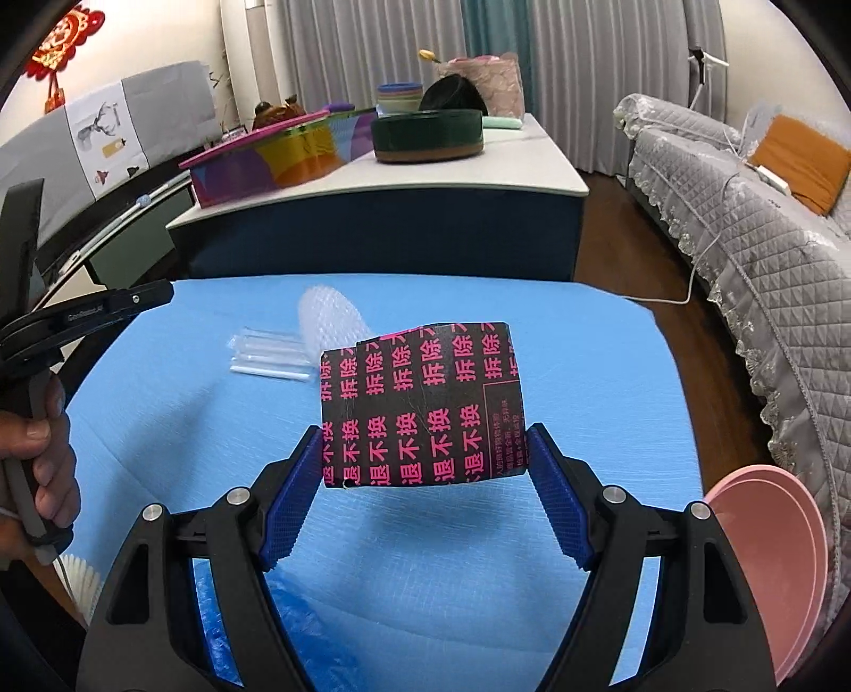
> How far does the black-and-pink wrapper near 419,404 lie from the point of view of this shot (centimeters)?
About 10.5 cm.
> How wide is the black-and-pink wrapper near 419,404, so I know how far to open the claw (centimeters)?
About 7.2 cm.
